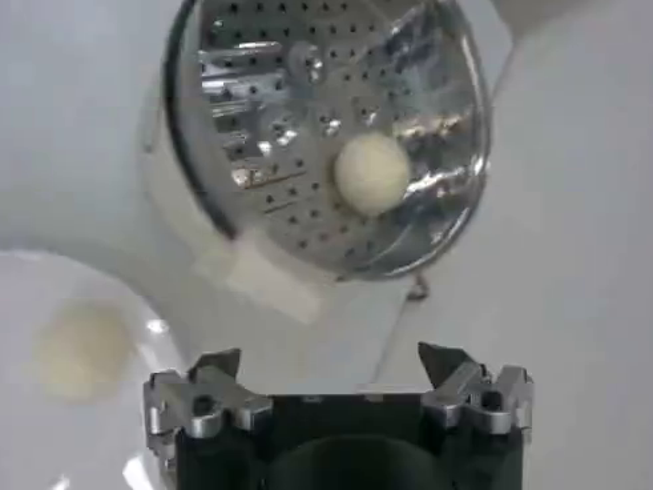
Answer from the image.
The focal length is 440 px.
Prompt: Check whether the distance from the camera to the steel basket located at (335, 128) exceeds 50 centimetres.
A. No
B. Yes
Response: A

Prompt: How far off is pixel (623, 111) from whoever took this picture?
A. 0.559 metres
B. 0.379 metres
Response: A

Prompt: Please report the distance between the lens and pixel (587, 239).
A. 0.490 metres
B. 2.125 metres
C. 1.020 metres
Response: A

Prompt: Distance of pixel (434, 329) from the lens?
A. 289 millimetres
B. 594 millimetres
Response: B

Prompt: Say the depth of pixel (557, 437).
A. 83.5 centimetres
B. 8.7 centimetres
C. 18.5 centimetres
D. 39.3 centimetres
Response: D

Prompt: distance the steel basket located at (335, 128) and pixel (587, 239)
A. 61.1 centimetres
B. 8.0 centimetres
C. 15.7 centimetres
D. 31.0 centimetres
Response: D

